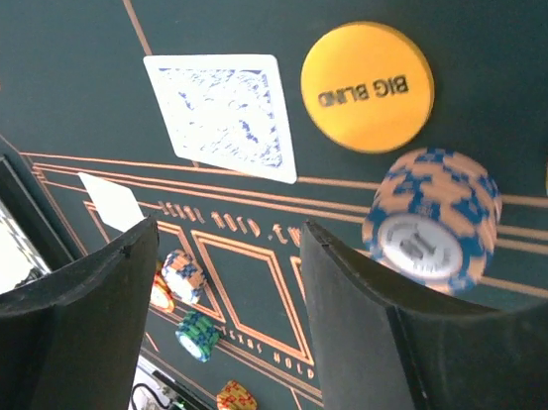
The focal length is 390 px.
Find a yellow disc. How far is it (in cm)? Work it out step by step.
Location: (366, 74)
Opposite edges: (320, 39), (414, 134)
Apparent size = √((414 - 320)² + (134 - 39)²) = 134 px
Actual size ≈ 4.6 cm
Depth = focal length × actual size / apparent size = 390 × 4.6 / 134 = 13.4 cm
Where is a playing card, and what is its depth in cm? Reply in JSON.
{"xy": [221, 101], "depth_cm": 19.2}
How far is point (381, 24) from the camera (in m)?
0.123
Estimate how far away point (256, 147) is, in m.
0.194
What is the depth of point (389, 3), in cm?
11.9
